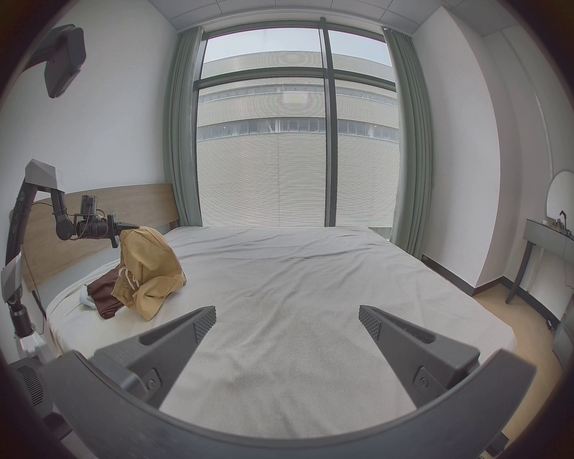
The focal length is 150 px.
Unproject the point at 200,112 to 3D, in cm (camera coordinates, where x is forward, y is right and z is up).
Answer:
(132.1, -95.2, 129.6)

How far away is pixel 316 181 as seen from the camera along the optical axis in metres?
1.532

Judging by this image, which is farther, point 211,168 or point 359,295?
point 211,168

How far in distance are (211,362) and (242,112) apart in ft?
6.163

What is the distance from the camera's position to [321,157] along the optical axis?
146.6 cm

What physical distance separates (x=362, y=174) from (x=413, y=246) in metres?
0.961

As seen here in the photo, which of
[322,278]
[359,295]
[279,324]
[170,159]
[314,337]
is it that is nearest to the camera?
[314,337]

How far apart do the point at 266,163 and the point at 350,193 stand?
0.891 meters

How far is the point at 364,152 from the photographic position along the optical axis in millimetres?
1338

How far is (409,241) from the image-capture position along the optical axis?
138.7 centimetres

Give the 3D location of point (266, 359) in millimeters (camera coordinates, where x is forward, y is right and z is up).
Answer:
(303, -49, -310)

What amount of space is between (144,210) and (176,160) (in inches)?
23.52

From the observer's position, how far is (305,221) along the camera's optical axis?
5.352 ft

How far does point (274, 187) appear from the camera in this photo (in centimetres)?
153.8

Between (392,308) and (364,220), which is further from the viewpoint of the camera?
(364,220)

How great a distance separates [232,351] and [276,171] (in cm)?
148.2

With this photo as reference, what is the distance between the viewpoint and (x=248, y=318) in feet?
1.423

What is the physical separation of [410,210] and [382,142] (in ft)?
2.452

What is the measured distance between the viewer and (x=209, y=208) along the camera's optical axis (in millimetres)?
1567

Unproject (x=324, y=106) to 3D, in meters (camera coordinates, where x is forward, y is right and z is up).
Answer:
(1.322, 0.392, 1.286)

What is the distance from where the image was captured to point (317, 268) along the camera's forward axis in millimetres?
722

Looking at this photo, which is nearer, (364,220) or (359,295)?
(359,295)

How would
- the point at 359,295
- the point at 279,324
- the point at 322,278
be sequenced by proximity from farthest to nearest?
the point at 322,278
the point at 359,295
the point at 279,324
